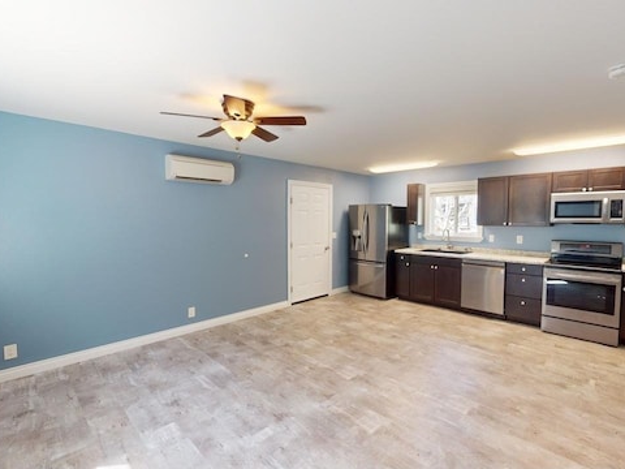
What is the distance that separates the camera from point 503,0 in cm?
134

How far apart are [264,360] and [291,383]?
1.92ft

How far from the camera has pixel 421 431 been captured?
2.22m

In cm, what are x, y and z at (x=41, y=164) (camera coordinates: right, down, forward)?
(-256, -66, 329)

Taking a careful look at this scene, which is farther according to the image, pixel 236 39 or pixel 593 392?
pixel 593 392

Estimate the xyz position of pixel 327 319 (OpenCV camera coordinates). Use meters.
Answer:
(0.24, 1.25, 4.73)

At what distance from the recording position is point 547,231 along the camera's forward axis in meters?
4.48

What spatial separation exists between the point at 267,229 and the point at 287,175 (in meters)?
0.97

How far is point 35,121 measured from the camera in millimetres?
3265

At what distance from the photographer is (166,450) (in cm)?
218

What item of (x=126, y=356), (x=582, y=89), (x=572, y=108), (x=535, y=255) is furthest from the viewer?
(x=535, y=255)

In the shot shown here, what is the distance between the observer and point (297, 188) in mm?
5534

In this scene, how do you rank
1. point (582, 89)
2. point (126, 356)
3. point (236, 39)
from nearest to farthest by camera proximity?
point (236, 39)
point (582, 89)
point (126, 356)

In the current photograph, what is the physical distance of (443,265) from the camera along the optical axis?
510 centimetres

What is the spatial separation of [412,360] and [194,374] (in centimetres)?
218

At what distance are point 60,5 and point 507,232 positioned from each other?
5466 millimetres

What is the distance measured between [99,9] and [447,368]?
366cm

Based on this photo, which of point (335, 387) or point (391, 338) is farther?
point (391, 338)

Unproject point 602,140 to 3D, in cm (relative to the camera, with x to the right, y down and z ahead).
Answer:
(336, -109, 350)

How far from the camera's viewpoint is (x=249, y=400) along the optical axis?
2.72 meters

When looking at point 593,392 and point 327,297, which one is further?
point 327,297

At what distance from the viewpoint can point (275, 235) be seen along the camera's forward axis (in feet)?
17.3

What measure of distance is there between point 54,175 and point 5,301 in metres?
1.23
